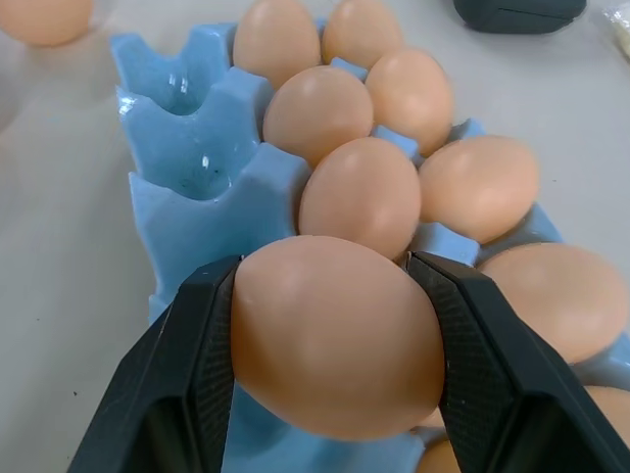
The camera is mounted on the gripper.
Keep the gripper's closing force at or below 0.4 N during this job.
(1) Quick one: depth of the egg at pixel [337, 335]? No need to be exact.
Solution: 76 mm.
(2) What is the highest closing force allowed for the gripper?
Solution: 0.4 N
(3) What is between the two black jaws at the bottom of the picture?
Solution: It is a brown egg.
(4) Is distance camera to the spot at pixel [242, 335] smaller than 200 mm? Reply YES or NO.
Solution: YES.
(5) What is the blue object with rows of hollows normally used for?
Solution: It is used to hold eggs and keep them from rolling around.
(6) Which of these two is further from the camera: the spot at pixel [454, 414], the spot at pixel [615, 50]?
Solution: The spot at pixel [615, 50].
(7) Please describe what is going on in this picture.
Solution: A black gripper is holding a brown egg above a blue tray on a pale surface. Several other brown eggs sit in the tray, and some of the hollows on its left side are empty. Another egg lies off the tray at the top left, and part of a dark object shows at the top right.
